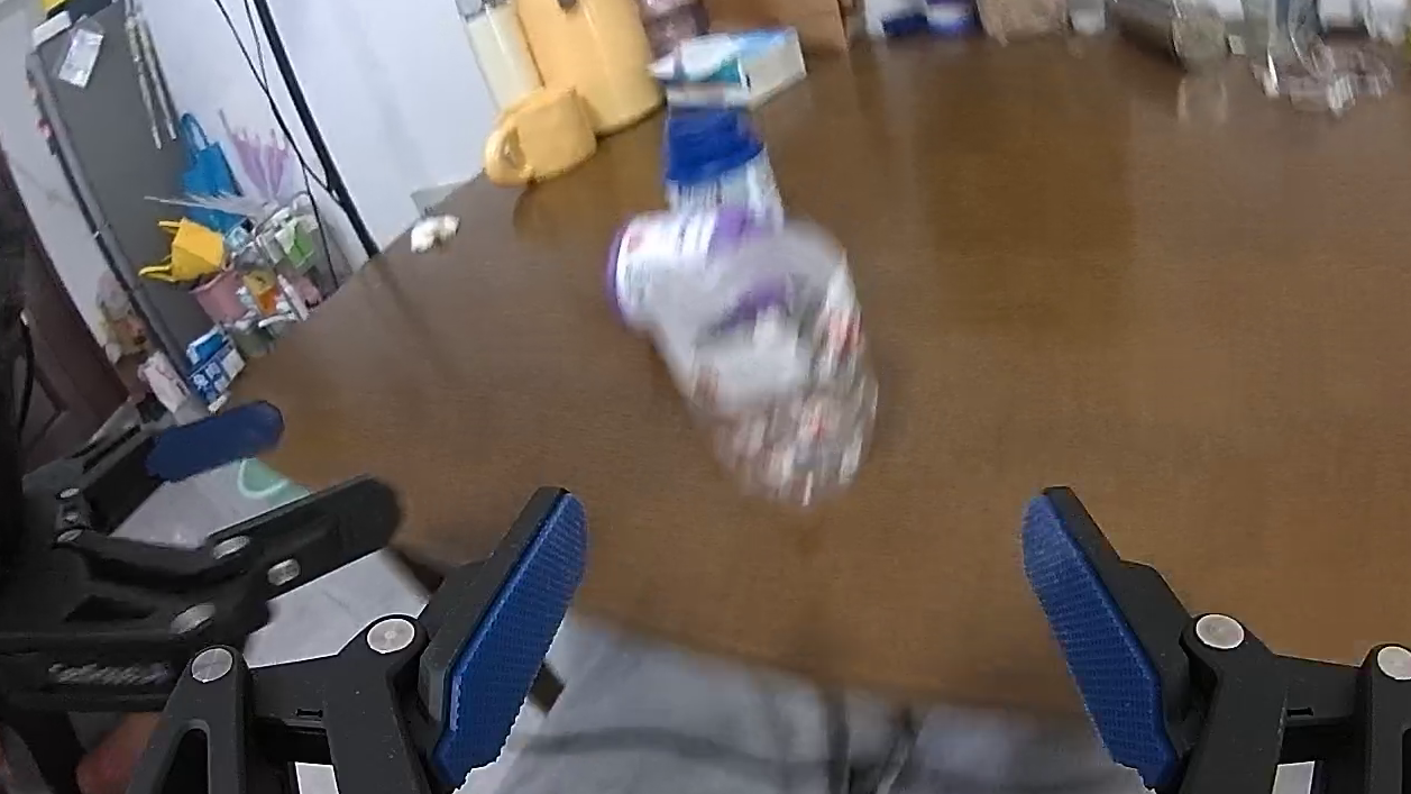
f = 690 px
Viewed from the camera, which direction does the yellow mug move if it trades places with the cup: right or left?
right
Explaining to a person looking back at the camera: is the yellow flask on their right or left relative to the cup?
right
Would a student be correct in claiming the camera is closer to the cup than to the yellow flask?
yes
